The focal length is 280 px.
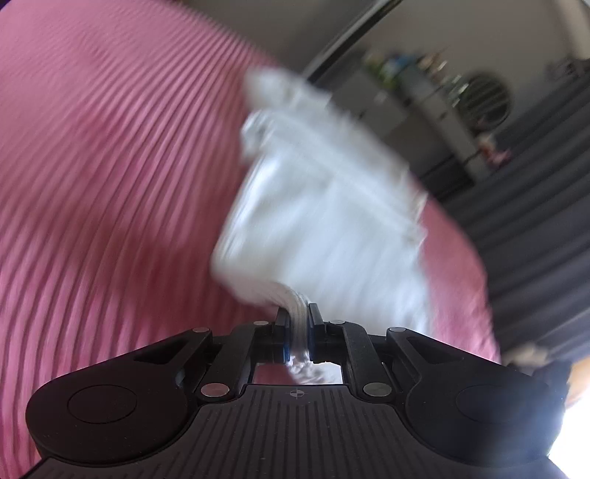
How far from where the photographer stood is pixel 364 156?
475 millimetres

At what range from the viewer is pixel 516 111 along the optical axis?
1.394 meters

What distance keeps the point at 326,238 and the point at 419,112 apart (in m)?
1.825

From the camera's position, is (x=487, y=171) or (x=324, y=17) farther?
(x=487, y=171)

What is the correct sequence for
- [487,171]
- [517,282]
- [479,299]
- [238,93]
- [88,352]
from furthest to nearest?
[487,171] > [517,282] > [479,299] > [238,93] > [88,352]

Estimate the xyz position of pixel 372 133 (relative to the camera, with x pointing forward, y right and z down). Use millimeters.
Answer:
(1454, 426, -626)

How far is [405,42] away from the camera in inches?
50.05

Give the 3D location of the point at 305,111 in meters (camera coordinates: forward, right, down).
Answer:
(0.404, 0.012, -0.208)

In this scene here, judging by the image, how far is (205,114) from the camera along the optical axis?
276 mm

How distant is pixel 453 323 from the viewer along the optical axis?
443mm

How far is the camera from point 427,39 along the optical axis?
1.222 metres

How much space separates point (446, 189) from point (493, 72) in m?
0.985

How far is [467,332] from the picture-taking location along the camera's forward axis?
19.05 inches

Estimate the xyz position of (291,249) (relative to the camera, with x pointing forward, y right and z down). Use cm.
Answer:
(25.4, -0.6, 0.5)

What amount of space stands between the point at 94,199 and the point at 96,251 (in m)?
0.043

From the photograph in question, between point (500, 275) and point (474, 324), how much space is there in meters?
1.043

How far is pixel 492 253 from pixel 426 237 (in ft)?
3.977

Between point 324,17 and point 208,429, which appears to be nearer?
point 208,429

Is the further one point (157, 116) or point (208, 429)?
point (157, 116)

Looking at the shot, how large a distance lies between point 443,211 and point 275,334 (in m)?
1.954

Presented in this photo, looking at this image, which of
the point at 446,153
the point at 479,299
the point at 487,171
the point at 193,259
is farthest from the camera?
the point at 446,153

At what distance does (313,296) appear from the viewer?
0.246 metres

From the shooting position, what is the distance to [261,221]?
247 mm
